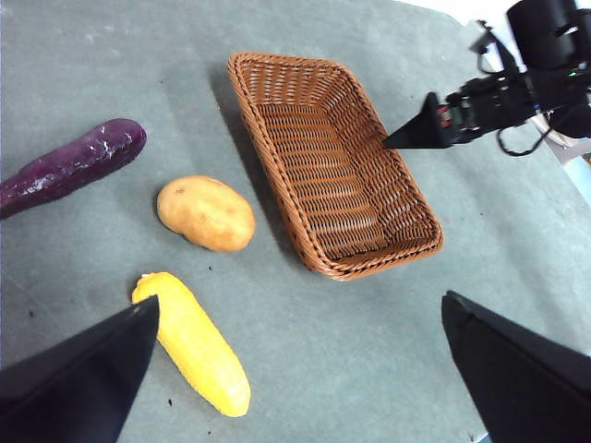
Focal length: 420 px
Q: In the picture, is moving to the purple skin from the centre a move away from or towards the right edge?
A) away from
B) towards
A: A
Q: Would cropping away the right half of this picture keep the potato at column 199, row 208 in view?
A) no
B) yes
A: B
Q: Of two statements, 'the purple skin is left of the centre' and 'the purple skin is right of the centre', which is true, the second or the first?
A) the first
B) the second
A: A
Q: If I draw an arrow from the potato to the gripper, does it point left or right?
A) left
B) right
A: B
